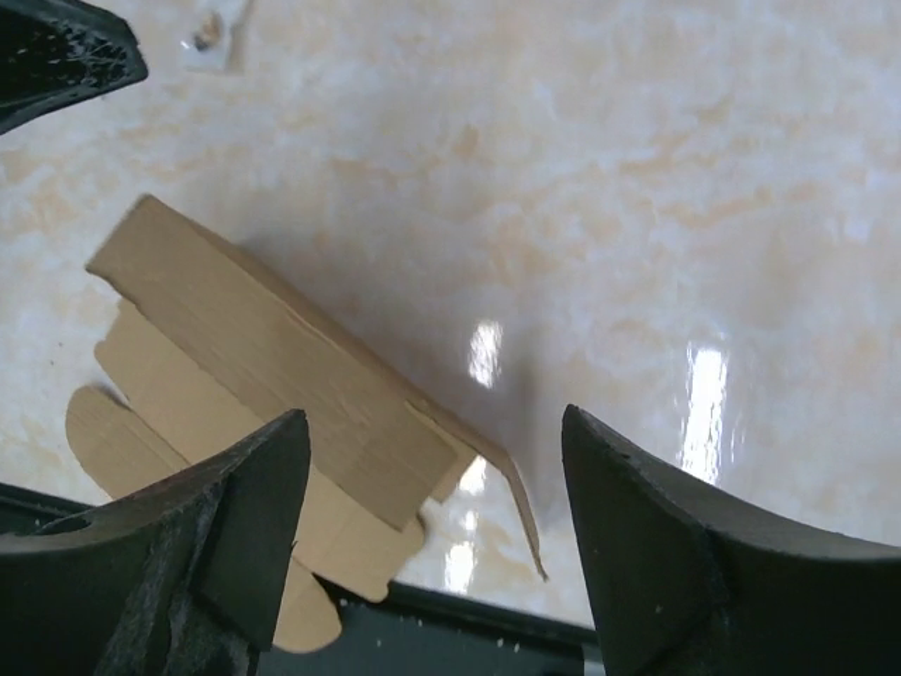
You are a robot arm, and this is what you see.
Q1. What's the left-right separation from the fingertips to the cardboard @ (120,451)?
A1. 22.8 cm left, approximately.

Q2. how much further forward from the gripper tips to the cardboard @ (120,451)
A2. About 10.9 cm.

